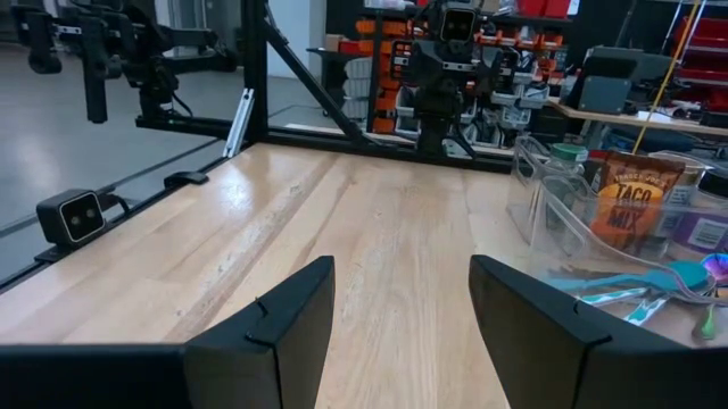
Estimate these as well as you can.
Judging by eye, point (400, 199) is fifty-seven centimetres from the camera.
Of the two, point (350, 267) and point (526, 42), the one nearest the camera is point (350, 267).
A straight line from the pouch reading taco mix at pixel (629, 199) to point (295, 372) would be forty-eight centimetres long.
Along the camera's viewing axis, the pouch reading taco mix at pixel (629, 199) is forty-two centimetres out.
The distance from the camera to point (588, 35) is three hundred seventy-seven centimetres.
In camera coordinates, point (271, 249) has a depth of forty-one centimetres.
The distance between the lens and point (689, 390) is four centimetres.
